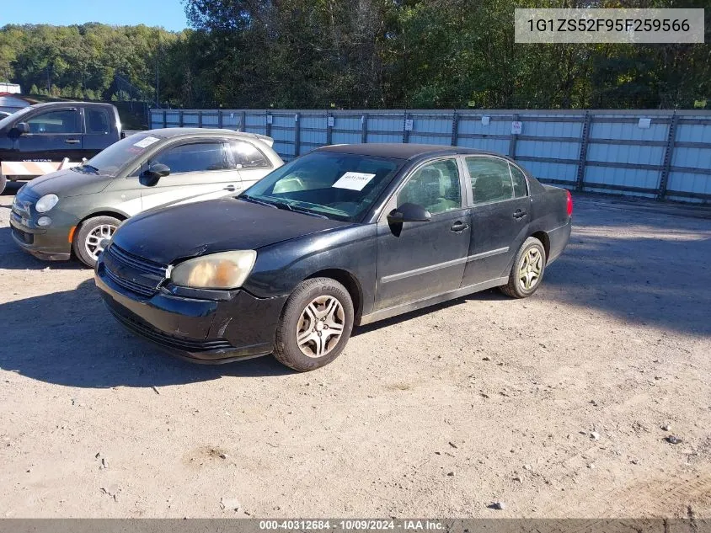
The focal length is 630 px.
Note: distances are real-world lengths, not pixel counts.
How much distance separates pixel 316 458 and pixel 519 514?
110 centimetres

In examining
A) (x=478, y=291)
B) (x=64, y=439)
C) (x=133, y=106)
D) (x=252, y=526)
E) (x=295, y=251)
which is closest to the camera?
(x=252, y=526)

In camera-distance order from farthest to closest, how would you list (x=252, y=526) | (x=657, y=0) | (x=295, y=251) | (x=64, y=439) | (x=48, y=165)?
(x=657, y=0) > (x=48, y=165) > (x=295, y=251) > (x=64, y=439) > (x=252, y=526)

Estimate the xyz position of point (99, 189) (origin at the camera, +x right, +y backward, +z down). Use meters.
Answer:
(-2.83, -6.96, -0.86)

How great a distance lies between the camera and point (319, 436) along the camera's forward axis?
370cm

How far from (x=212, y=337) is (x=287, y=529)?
4.94 ft

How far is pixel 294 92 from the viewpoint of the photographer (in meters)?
33.8

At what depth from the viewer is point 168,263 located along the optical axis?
4157mm

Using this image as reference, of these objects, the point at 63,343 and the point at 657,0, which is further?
the point at 657,0

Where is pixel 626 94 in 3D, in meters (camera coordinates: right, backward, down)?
(9.61, -22.32, -6.10)

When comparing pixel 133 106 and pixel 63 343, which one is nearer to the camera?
pixel 63 343

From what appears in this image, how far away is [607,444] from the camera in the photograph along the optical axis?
3.76 metres

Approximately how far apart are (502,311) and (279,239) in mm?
2752

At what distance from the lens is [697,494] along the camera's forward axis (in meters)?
3.27

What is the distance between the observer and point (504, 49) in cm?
2709

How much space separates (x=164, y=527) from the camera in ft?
9.34

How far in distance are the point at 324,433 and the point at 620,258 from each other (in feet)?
20.3

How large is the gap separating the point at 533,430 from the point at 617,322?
254 cm

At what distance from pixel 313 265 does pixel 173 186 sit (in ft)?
11.9

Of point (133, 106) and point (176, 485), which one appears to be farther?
point (133, 106)

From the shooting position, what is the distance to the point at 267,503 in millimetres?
3049

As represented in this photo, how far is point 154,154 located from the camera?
7.33 metres

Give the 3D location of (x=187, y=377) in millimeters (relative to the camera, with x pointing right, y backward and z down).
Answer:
(-1170, -4380, 774)
